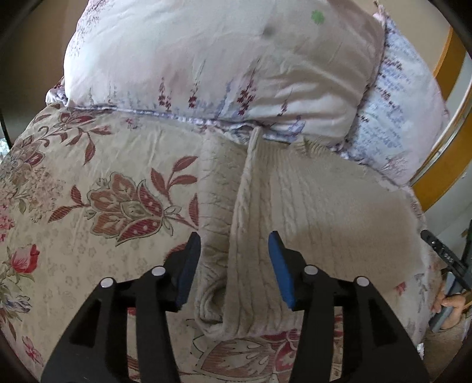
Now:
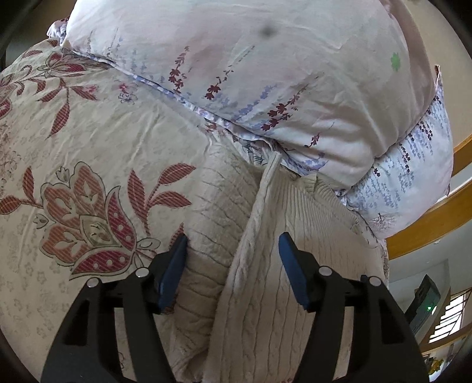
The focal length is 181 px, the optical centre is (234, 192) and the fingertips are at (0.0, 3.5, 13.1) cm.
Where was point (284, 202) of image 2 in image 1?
[275, 162]
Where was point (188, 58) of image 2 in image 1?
[167, 84]
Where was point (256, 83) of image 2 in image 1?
[218, 83]
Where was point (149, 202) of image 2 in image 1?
[168, 184]
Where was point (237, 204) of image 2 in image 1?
[230, 168]
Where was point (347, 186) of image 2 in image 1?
[339, 139]
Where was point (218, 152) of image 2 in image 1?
[208, 139]
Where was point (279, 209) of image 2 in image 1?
[270, 166]
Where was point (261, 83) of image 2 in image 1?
[221, 82]
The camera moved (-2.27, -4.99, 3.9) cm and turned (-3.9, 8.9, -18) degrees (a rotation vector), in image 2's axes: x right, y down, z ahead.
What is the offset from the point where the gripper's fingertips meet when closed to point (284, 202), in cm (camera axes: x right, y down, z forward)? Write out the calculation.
Match in image 1: (275, 162)
Lens distortion: small
Without the rotation = (275, 162) rotated by (3.9, -8.9, 18) degrees = (256, 160)
Disparity in y = 160 - 202 = -42 px
Pixels from centre = 160 - 192 = -32 px
Depth = (focal length * move down - pixels from centre * move ahead) / disparity = (181 * (-4.99) - (-32) * 3.9) / (-42) = (-903.19 - (-124.8)) / (-42) = -778.39 / (-42) = 18.5 cm
Right of the camera = (x - centre x) * depth / focal length = (284 - 234) * 18.5 / 181 = 5.1 cm
Down from the camera = (y - centre y) * depth / focal length = (202 - 192) * 18.5 / 181 = 1.0 cm
Offset = (right, down, depth) - fingertips = (5.1, 1.0, 18.5) - (0.0, 3.5, 13.1) = (5.1, -2.5, 5.4) cm
Would the fingertips close on that exact spot? no
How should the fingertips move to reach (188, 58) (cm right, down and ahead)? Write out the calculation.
Match in image 1: (167, 84)
Lens distortion: too large to triangulate
Depth by eye ~ 11.5 cm
Right of the camera ~ -3.8 cm
Down from the camera ~ -11.0 cm
Offset = (right, down, depth) - fingertips = (-3.8, -11.0, 11.5) - (0.0, 3.5, 13.1) = (-3.8, -14.5, -1.6) cm
Would the fingertips close on that exact spot? no
